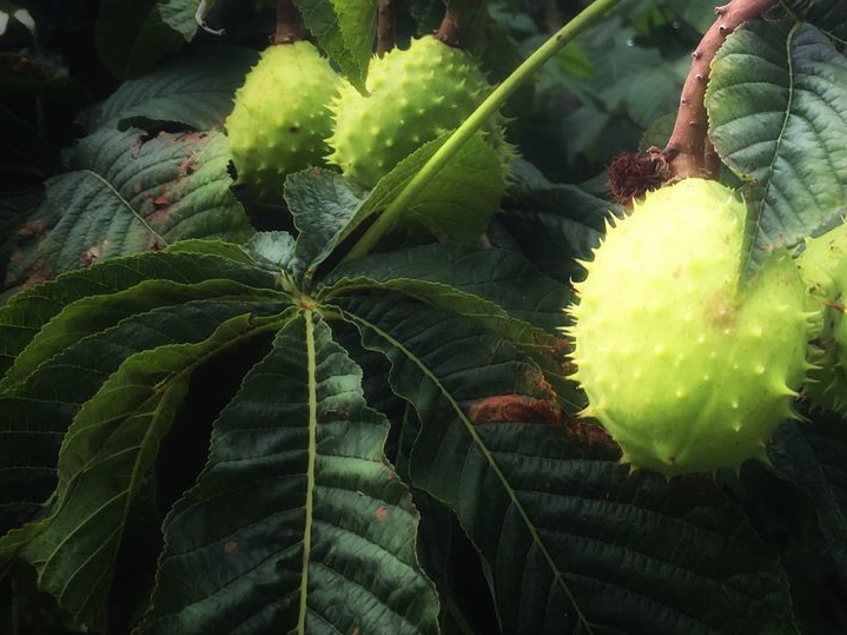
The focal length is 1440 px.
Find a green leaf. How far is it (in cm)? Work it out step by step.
Pixel: (127, 447)
Edge pixels: (46, 588), (231, 284)
Span in the image = √((231 - 46)² + (588 - 284)²) = 356 px
Real span ≈ 8.0 cm
Distance = focal length · real span / span in the image = 1440 · 8.0 / 356 = 32.4 cm
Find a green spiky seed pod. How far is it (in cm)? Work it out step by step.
Pixel: (687, 333)
Edge pixels: (673, 186), (702, 473)
Span in the image = √((702 - 673)² + (473 - 186)²) = 288 px
Real span ≈ 5.7 cm
Distance = focal length · real span / span in the image = 1440 · 5.7 / 288 = 28.5 cm
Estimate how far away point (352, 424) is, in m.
0.323
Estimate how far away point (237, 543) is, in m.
0.306
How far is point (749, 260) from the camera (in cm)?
27.6
